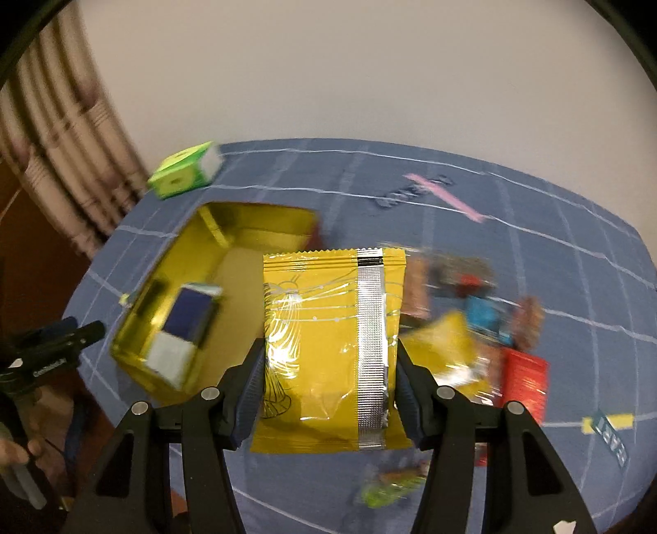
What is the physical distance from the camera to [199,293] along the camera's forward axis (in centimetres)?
26.2

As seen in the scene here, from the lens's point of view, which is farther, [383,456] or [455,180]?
[455,180]

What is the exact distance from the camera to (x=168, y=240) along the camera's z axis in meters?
0.353

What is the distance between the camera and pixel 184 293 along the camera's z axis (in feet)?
0.869

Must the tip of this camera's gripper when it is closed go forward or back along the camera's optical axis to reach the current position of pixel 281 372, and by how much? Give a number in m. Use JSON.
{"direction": "back", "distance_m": 0.030}

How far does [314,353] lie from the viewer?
102 mm

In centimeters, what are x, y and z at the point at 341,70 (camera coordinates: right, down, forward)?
(2.5, -36.6, 33.4)

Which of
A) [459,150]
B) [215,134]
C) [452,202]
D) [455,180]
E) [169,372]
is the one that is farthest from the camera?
[215,134]

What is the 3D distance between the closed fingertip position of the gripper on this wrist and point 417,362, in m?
0.094

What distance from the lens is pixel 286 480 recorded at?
16.1cm

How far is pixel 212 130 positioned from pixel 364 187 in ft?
1.504

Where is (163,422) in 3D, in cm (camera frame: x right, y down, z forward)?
(-5.3, 4.7, 6.0)

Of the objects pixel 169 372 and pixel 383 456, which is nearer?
pixel 383 456

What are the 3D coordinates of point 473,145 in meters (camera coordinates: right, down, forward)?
(0.264, -0.241, 0.355)

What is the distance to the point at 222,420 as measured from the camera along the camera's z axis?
0.216 ft

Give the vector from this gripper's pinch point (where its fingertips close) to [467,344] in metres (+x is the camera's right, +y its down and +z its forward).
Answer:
(0.110, 0.015, 0.044)

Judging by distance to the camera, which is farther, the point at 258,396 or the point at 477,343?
the point at 477,343

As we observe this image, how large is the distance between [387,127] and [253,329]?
40.8cm

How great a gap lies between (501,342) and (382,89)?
42.1 centimetres

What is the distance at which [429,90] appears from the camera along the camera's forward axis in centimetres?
31.2

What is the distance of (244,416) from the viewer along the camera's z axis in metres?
0.072

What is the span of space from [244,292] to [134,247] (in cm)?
28.6

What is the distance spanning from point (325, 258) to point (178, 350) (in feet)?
0.675

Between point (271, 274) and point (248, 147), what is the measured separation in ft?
1.626

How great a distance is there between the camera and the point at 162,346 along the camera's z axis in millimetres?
227

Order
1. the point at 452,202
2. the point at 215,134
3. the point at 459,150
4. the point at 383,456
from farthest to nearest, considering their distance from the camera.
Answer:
the point at 215,134 → the point at 459,150 → the point at 452,202 → the point at 383,456

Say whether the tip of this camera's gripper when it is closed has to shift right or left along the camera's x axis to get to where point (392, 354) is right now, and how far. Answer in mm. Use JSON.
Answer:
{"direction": "right", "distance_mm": 26}
